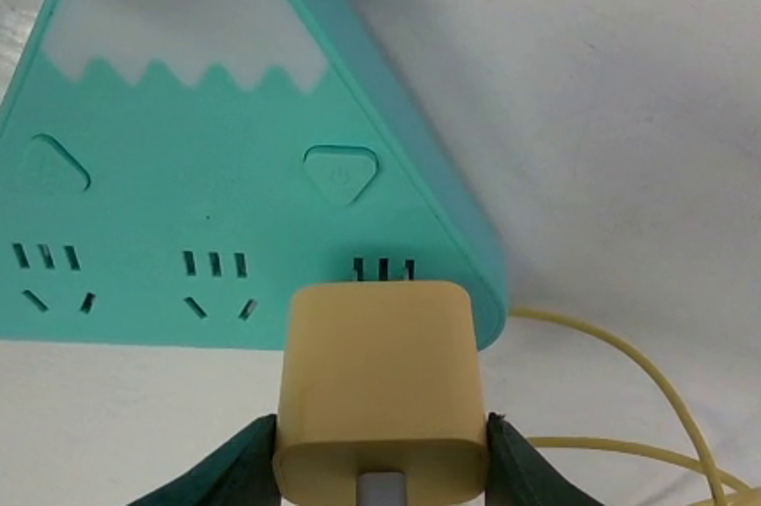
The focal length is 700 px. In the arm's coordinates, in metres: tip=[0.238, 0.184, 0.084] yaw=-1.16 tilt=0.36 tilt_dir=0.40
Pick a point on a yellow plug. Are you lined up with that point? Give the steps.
Yellow plug: at (383, 393)
Spot straight below the gripper: (382, 433)
Gap right in the image ≈ 0.001 m
Gap up in the image ≈ 0.015 m
Image right, in the arm's axes = (cos(yaw), sin(yaw)) = (cos(-1.16), sin(-1.16)) = (0.399, -0.917)
Image up, in the arm's axes = (-sin(yaw), cos(yaw)) = (0.917, 0.399)
Move = gap right × image right + gap up × image up = 0.001 × (0.399, -0.917) + 0.015 × (0.917, 0.399) = (0.014, 0.005) m
Goal = tip + move = (0.238, 0.184) + (0.014, 0.005) = (0.252, 0.189) m
Length of the move = √(0.014² + 0.005²) = 0.015 m
Lined up (within 0.02 m)? 0.015 < 0.02, so yes
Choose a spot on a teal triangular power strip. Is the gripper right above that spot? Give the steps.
Teal triangular power strip: at (209, 147)
Spot straight below the gripper: (382, 433)
Gap right in the image ≈ -0.038 m
Gap up in the image ≈ 0.053 m
Image right, in the arm's axes = (cos(yaw), sin(yaw)) = (cos(-1.16), sin(-1.16)) = (0.399, -0.917)
Image up, in the arm's axes = (-sin(yaw), cos(yaw)) = (0.917, 0.399)
Move = gap right × image right + gap up × image up = -0.038 × (0.399, -0.917) + 0.053 × (0.917, 0.399) = (0.033, 0.056) m
Goal = tip + move = (0.238, 0.184) + (0.033, 0.056) = (0.271, 0.240) m
Length of the move = √(0.033² + 0.056²) = 0.065 m
Lined up (within 0.02 m)? 0.065 ≥ 0.02, so no
